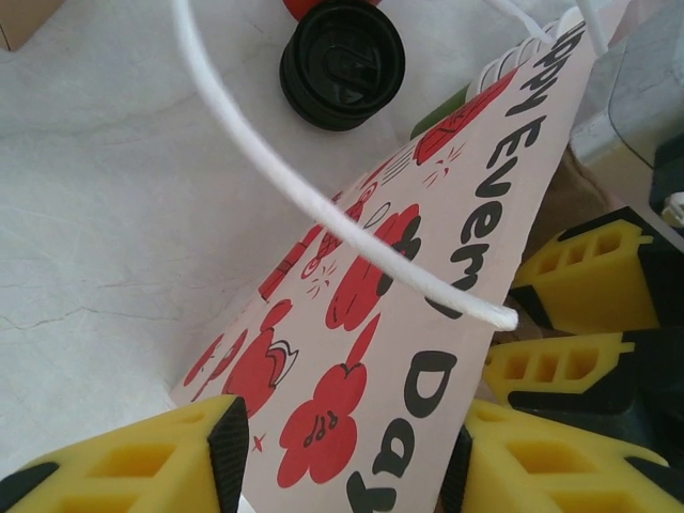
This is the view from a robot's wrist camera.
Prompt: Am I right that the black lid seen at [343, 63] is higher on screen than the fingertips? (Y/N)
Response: Y

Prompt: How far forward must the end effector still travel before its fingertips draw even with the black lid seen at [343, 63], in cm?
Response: Approx. 30.1 centimetres

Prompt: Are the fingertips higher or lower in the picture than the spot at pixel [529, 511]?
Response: Higher

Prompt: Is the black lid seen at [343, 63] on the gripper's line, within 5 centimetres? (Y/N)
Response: N

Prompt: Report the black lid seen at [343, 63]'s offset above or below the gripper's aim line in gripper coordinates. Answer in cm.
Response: 6.5 centimetres up

